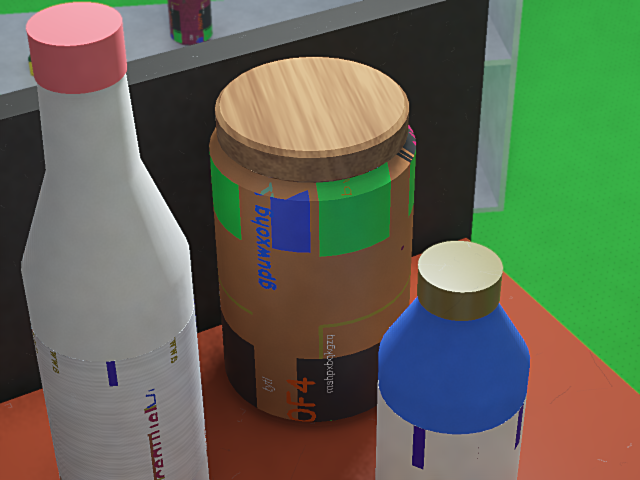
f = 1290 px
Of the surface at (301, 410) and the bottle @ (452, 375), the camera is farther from the surface at (301, 410).
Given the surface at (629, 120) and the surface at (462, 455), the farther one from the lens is the surface at (629, 120).
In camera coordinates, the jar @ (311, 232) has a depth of 51.9 centimetres.
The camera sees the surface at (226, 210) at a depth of 53.6 centimetres.
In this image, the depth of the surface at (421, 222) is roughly 69.6 centimetres.
